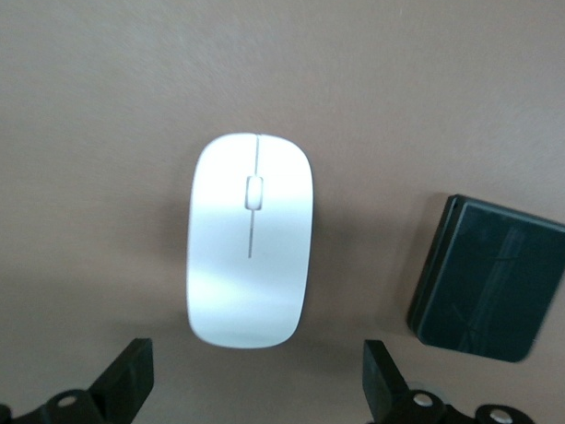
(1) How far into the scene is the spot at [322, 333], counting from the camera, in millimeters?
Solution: About 206 mm.
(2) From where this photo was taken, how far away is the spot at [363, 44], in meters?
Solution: The depth is 0.178 m.
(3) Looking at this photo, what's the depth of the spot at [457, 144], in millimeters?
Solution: The depth is 192 mm.
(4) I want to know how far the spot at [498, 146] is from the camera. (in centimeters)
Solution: Estimated at 19.4 cm.
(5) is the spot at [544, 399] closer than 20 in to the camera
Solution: Yes.
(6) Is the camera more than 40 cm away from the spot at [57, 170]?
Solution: No.
